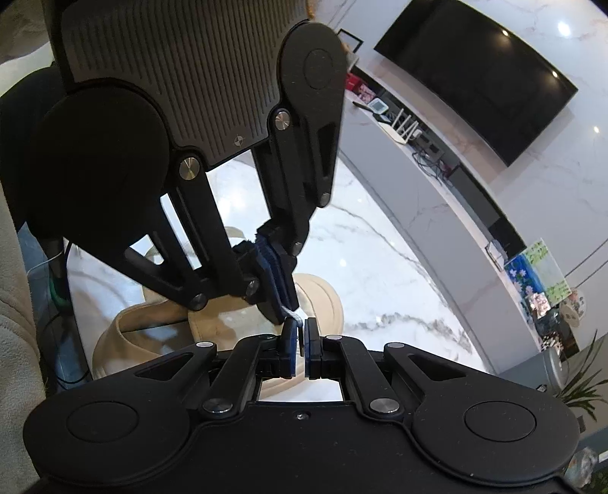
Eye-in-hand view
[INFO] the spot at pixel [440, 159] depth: 155.0 centimetres
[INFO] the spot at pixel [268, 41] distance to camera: 7.2 centimetres
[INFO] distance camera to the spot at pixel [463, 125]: 136.0 centimetres
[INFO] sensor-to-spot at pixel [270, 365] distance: 9.9 centimetres
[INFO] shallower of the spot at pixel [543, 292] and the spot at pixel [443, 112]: The spot at pixel [543, 292]
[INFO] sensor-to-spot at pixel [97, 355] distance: 14.1 centimetres
